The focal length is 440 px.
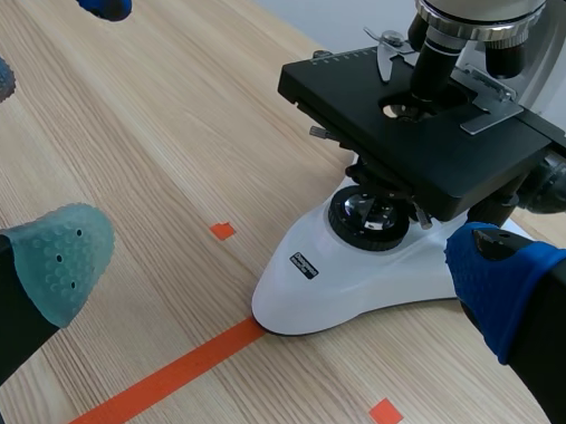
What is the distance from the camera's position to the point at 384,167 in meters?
0.24

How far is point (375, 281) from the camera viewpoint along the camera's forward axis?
331mm

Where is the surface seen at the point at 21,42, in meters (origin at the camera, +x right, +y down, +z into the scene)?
(-0.346, -0.224, 0.605)

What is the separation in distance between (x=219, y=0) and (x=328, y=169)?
49.3 cm

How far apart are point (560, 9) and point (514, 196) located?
0.12 metres

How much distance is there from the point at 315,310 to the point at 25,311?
0.26 meters

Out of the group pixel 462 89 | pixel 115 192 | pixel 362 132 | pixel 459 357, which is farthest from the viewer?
pixel 115 192

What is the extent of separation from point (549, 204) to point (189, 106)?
1.389ft

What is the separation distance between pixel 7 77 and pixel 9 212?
264 mm

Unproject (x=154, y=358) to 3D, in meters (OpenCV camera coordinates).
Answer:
(-0.094, 0.108, 0.322)

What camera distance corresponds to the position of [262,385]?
32.0 cm

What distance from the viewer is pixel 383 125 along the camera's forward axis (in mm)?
248

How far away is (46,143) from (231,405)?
1.112 ft

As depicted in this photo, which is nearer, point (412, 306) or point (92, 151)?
point (412, 306)

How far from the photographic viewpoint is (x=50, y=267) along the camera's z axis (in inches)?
3.74

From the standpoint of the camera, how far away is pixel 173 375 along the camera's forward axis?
316mm

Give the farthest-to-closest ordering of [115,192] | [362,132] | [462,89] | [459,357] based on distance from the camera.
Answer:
1. [115,192]
2. [459,357]
3. [462,89]
4. [362,132]

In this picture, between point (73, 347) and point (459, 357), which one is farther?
point (459, 357)

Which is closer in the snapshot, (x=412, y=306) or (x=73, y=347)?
(x=73, y=347)

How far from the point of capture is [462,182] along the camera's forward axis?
22.0 centimetres

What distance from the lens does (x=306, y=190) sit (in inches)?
19.18

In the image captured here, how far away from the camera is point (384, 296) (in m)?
0.35

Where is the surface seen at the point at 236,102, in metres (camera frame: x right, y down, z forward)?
(-0.061, -0.146, 0.592)
